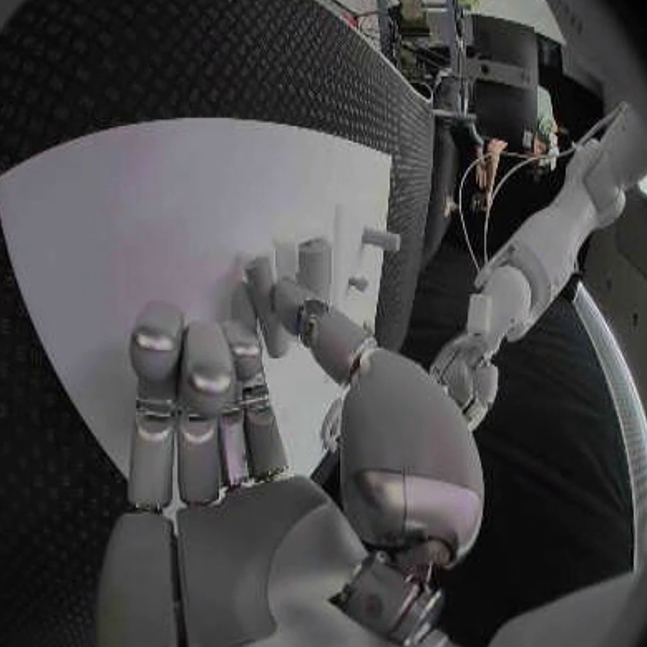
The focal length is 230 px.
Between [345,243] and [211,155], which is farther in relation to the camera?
[345,243]

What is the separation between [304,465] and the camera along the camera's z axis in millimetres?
312

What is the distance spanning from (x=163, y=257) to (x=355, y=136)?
215mm

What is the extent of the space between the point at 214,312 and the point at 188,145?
7.7cm

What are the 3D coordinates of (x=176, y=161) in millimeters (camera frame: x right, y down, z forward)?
(-67, -65, 83)

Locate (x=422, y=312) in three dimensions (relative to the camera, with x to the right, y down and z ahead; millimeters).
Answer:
(712, -70, 1559)

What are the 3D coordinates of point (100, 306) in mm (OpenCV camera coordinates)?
(-97, -9, 67)

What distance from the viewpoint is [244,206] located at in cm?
12.4

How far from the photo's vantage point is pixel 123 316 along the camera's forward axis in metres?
0.08

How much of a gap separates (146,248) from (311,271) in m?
0.10

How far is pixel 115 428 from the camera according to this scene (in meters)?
0.08

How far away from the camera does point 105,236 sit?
0.208 feet

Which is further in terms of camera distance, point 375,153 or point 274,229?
point 375,153

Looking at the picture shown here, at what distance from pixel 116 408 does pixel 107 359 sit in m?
0.02

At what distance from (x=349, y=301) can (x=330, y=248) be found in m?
0.13

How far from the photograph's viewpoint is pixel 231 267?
12.8 cm

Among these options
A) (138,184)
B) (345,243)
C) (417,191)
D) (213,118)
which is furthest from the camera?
(417,191)

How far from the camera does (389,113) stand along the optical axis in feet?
0.88

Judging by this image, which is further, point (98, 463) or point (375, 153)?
point (375, 153)

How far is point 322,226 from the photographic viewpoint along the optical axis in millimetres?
195

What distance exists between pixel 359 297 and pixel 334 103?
19.1 cm

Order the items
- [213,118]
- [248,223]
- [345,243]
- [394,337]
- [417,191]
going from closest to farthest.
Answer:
[213,118] < [248,223] < [345,243] < [417,191] < [394,337]

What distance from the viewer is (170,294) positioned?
0.10 m
